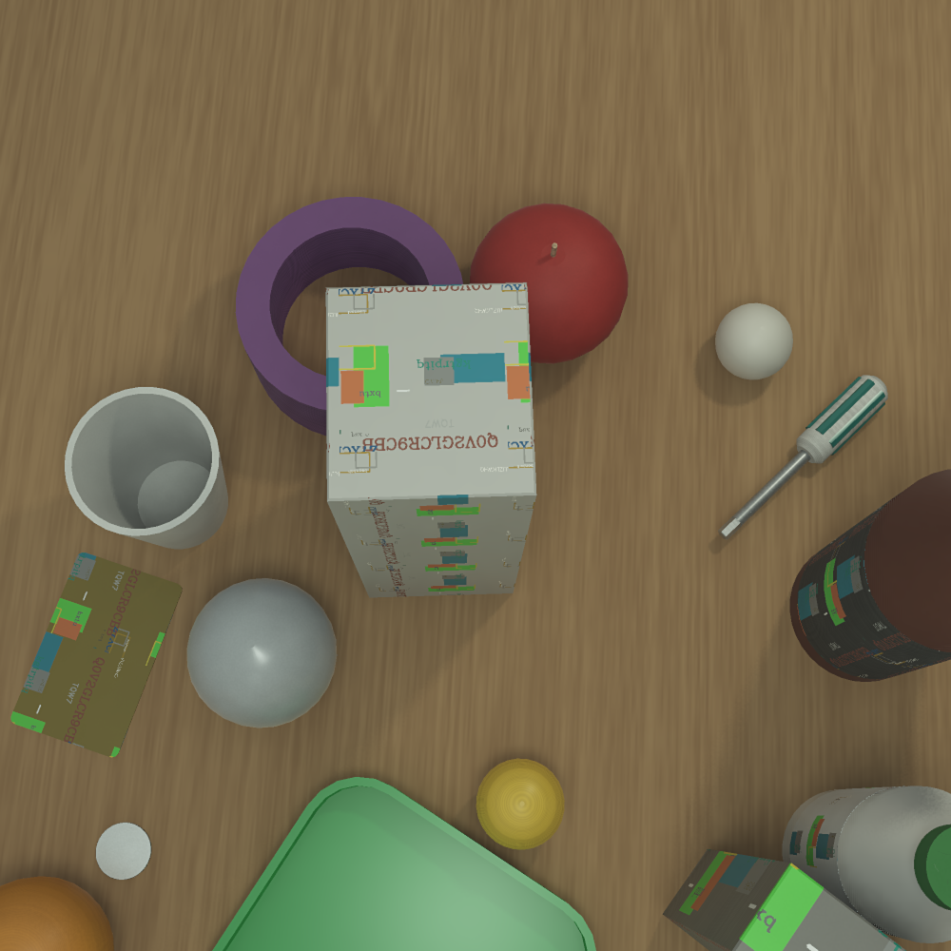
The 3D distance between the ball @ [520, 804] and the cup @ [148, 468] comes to 9.4 in.
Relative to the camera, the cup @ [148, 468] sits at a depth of 25.4 in.
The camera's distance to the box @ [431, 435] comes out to 17.4 in.
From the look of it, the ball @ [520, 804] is 22.7 in from the camera.
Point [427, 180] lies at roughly 27.3 in from the camera.
